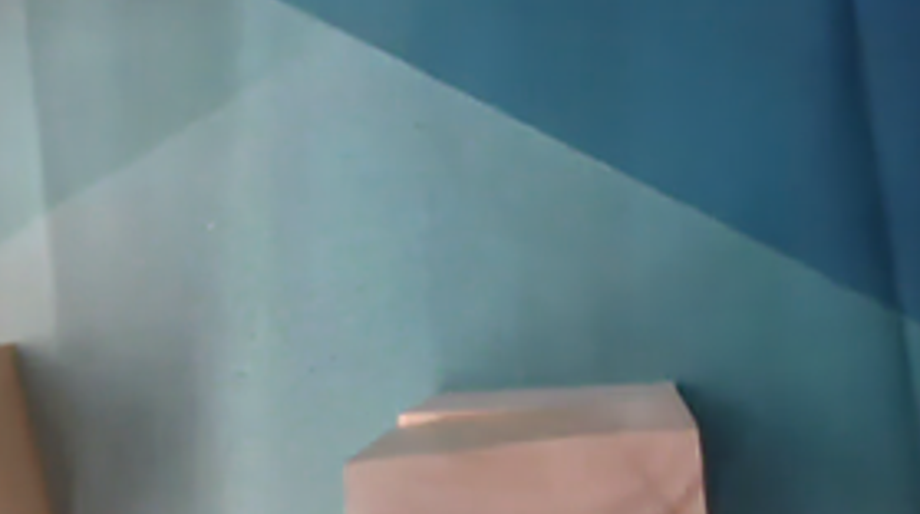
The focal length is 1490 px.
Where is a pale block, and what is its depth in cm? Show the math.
Location: (529, 495)
Opposite edges: (349, 512), (704, 499)
Apparent span = sqrt((704 - 349)^2 + (512 - 499)^2) = 355 px
Real span: about 5.0 cm
Distance = focal length * real span / apparent span = 1490 * 5.0 / 355 = 21.0 cm
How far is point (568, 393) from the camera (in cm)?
33.8
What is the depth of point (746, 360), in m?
0.36
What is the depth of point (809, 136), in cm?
36.3
